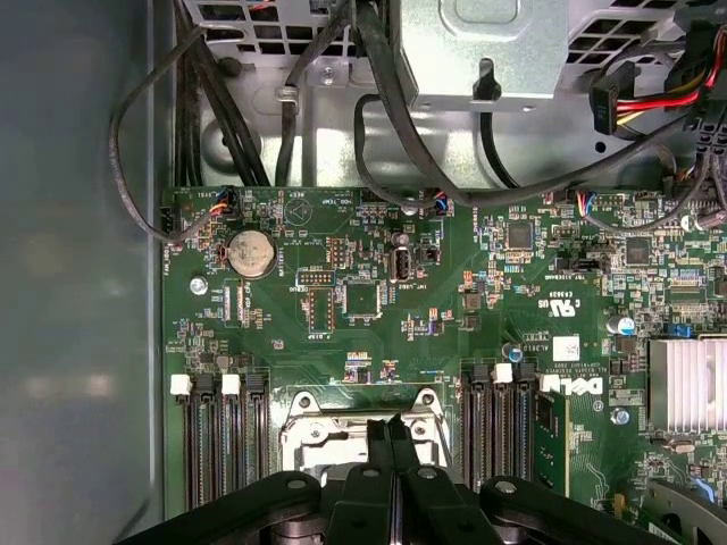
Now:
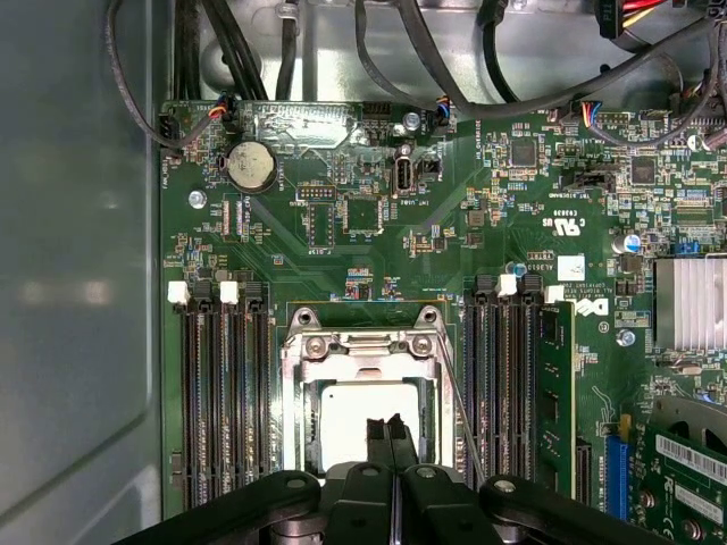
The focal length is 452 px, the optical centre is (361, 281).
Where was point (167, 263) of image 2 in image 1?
[169, 349]
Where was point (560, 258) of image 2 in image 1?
[555, 338]
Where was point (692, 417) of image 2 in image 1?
[683, 512]
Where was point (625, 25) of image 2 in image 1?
[619, 123]
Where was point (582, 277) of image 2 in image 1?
[577, 357]
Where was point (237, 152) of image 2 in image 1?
[238, 241]
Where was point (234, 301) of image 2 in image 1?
[235, 392]
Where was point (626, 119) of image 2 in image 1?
[621, 201]
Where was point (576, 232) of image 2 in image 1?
[571, 312]
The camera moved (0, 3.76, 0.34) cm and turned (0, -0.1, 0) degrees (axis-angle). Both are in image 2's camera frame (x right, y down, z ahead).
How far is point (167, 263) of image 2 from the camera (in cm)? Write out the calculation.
Same point in image 1: (169, 349)
Lens distortion: small
Without the rotation = (169, 349) rotated by (0, 0.1, 0) degrees = (170, 349)
Disparity in y = 349 - 263 = 86 px
Pixels from centre = 349 - 281 = 68 px
Depth = (focal length * move down - pixels from centre * move ahead) / disparity = (452 * 3.76 - 68 * 0.34) / 86 = (1699.52 - 23.12) / 86 = 1676.4 / 86 = 19.5 cm
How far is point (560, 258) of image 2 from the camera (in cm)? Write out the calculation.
Same point in image 1: (555, 338)
Lens distortion: small
Without the rotation = (555, 338) rotated by (0, 0.1, 0) degrees = (556, 338)
Disparity in y = 338 - 258 = 80 px
Pixels from centre = 338 - 281 = 57 px
Depth = (focal length * move down - pixels from centre * move ahead) / disparity = (452 * 3.76 - 57 * 0.34) / 80 = (1699.52 - 19.38) / 80 = 1680.14 / 80 = 21.0 cm
